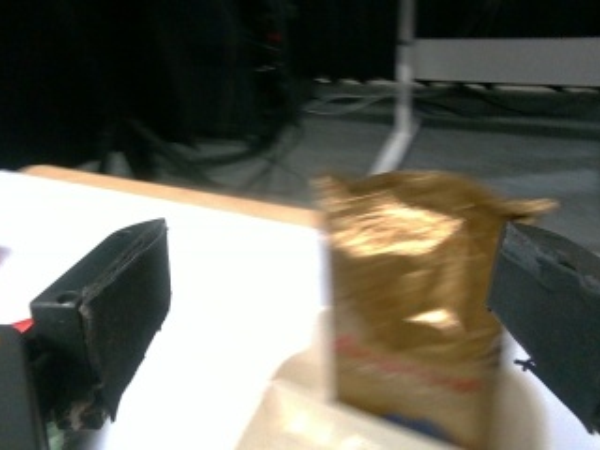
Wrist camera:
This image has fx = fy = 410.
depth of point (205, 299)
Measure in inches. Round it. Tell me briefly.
The camera sees point (205, 299) at a depth of 15 inches.
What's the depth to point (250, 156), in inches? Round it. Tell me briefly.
Looking through the camera, point (250, 156) is about 70 inches away.
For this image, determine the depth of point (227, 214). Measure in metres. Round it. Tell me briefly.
In camera coordinates, point (227, 214) has a depth of 0.46 metres.
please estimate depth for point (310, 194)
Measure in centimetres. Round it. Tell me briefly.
From the lens, point (310, 194) is about 152 centimetres away.
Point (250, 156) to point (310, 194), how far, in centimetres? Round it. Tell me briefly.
Straight-line distance, point (250, 156) to point (310, 194): 40 centimetres.
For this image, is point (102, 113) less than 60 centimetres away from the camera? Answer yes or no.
no
